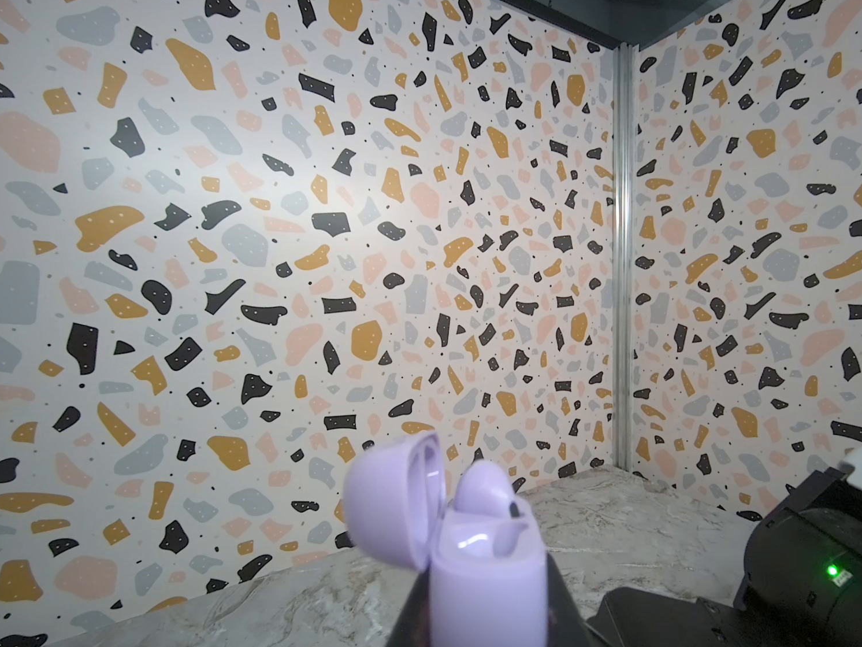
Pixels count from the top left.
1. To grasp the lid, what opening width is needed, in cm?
2.2 centimeters
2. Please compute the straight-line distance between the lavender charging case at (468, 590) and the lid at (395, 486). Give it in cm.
2.2 centimeters
